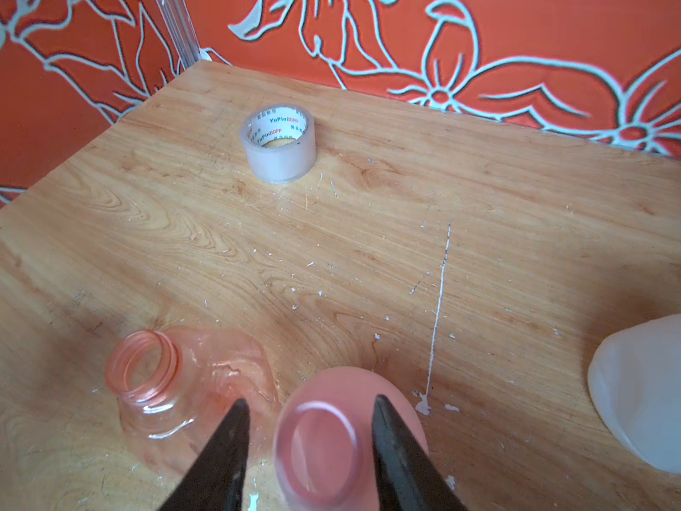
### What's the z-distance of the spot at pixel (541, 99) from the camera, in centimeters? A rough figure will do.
The camera is 40 centimeters from the spot at pixel (541, 99).

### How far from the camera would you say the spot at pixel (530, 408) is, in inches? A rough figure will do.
9 inches from the camera.

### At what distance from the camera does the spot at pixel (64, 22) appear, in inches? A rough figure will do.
Its depth is about 15 inches.

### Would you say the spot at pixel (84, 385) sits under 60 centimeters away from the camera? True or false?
true

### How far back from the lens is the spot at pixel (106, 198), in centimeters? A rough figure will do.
About 35 centimeters.

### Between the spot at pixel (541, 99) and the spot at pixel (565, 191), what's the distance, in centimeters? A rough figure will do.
That's roughly 14 centimeters.

